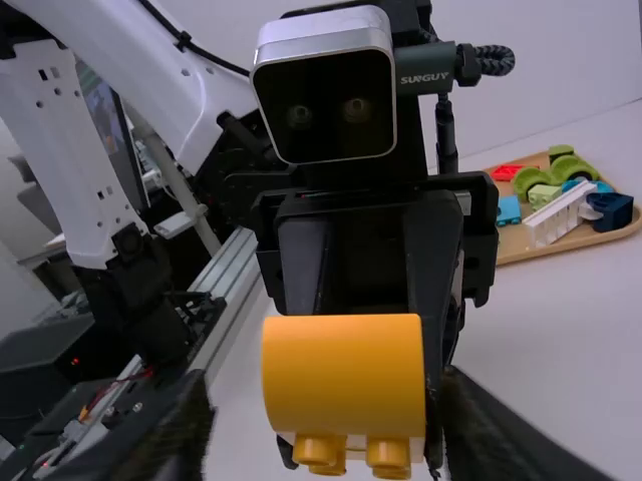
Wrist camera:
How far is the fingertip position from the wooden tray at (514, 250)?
416 mm
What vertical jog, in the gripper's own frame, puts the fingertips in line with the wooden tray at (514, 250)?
down by 128 mm
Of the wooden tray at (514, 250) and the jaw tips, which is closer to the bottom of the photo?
the jaw tips
